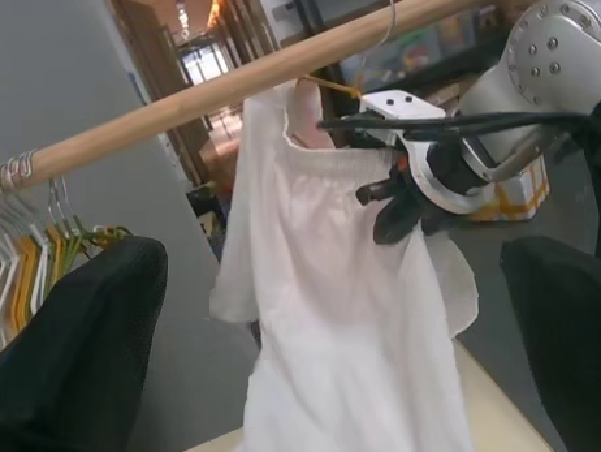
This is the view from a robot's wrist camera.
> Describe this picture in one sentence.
A white garment hangs from a rail while a robot arm with a black gripper reaches towards it, with a bunch of hangers at the left.
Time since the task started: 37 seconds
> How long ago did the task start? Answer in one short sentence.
The task started 37 seconds ago.
> What is the depth value of the point at x=333, y=331 in mm? Roughly is fine. Tell me briefly.
Approximately 426 mm.
> If I'm looking through this camera, how far away is the surface at x=379, y=330 in mm? Roughly is fine. Tell me briefly.
Roughly 409 mm from the viewpoint.
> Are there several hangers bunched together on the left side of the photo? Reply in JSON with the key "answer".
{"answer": "yes"}
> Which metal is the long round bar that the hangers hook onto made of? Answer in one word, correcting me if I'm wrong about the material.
Wood
